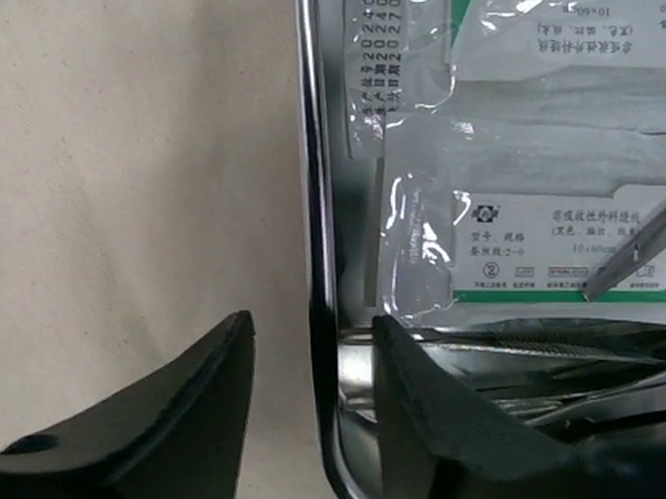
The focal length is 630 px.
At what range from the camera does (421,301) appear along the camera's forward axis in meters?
0.18

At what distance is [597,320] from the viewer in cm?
18.7

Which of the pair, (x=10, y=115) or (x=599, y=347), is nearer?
(x=10, y=115)

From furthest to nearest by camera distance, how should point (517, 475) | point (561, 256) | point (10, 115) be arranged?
point (561, 256) > point (10, 115) > point (517, 475)

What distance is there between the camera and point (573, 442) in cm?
19.1

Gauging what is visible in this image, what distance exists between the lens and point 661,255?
0.18 metres

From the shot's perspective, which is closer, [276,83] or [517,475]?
[517,475]

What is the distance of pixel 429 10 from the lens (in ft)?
0.54

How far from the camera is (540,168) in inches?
6.89

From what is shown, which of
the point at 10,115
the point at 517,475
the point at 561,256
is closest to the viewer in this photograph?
the point at 517,475

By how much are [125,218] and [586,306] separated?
133mm

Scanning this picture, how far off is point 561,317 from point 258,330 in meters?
0.09

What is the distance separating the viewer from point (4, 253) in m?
0.16

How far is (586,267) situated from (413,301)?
0.05 m

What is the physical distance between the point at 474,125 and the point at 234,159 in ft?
0.21

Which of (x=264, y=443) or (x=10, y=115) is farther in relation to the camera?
(x=264, y=443)

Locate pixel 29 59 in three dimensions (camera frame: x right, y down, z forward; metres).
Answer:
(-0.075, -0.047, 0.155)

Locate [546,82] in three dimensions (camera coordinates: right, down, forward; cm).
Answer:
(5.8, -4.5, 17.1)

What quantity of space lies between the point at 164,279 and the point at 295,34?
74 mm

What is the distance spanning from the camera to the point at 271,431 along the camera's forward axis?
0.600 feet

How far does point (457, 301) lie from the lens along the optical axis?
0.586ft

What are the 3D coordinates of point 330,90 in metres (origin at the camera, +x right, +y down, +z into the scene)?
(-0.001, -0.042, 0.166)

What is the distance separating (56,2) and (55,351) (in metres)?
0.09
